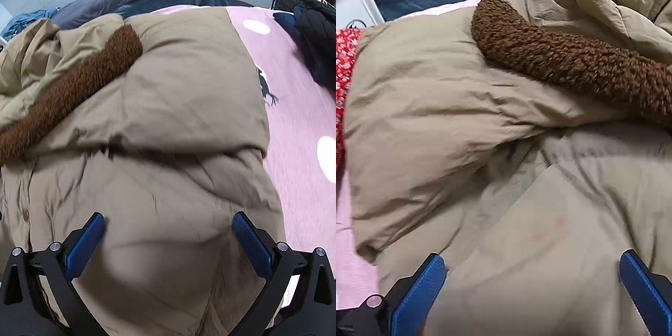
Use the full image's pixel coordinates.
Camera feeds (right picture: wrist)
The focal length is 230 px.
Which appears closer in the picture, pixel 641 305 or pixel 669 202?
pixel 641 305

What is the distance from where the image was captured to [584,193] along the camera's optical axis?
0.132 metres

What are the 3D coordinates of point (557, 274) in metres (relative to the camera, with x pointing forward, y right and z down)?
(0.102, 0.026, 0.053)

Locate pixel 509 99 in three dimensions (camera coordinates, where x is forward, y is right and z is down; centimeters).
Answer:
(12.9, 0.3, -4.0)

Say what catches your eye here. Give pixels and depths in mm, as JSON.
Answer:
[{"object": "tan padded coat", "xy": [570, 176], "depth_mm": 138}]

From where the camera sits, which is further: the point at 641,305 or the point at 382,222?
the point at 382,222

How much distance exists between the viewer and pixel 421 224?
0.139 m

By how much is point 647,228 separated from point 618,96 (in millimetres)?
85

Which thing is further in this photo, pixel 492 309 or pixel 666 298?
pixel 492 309

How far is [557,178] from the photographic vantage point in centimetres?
13.6

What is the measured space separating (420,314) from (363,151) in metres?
0.110

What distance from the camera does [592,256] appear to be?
0.108m

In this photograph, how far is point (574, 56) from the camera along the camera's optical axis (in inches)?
4.89

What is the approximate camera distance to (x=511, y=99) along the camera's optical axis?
5.08 inches

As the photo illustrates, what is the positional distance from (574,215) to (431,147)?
89 millimetres

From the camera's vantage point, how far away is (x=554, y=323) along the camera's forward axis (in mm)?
91

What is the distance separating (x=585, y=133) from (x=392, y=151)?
124 millimetres

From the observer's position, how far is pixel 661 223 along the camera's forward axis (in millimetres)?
116
